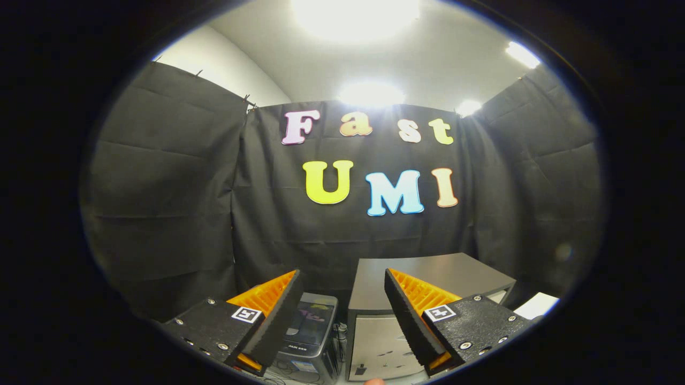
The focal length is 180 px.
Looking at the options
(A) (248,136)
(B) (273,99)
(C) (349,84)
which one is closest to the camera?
(A) (248,136)

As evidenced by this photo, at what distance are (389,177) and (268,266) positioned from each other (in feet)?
3.333

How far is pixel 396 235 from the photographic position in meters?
1.026

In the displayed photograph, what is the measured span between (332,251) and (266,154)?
845 millimetres

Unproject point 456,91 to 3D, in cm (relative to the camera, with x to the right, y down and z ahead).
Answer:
(170.2, -195.1, 180.6)

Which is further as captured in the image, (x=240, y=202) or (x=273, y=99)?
(x=273, y=99)

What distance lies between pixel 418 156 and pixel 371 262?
35.31 inches

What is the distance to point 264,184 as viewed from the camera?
1023 mm

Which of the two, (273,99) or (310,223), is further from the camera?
(273,99)

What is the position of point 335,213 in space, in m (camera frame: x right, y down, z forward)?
(-0.072, 0.095, 1.074)

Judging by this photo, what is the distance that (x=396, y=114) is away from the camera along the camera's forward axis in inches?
46.03

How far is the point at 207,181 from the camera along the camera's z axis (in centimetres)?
77.5

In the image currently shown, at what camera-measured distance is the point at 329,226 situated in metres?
1.058

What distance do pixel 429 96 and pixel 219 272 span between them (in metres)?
3.485

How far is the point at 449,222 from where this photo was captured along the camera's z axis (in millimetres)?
992

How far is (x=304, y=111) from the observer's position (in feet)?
3.759

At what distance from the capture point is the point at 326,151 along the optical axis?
44.42 inches

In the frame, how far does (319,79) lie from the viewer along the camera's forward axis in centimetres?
200.4

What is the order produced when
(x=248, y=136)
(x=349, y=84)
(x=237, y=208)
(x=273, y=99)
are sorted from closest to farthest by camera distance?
(x=237, y=208), (x=248, y=136), (x=273, y=99), (x=349, y=84)

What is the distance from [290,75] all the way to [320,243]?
102.85 inches

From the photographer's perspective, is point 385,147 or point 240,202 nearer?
point 240,202

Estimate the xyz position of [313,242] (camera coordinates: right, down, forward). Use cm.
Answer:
(-20.7, 30.2, 103.4)

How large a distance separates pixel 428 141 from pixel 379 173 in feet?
1.581
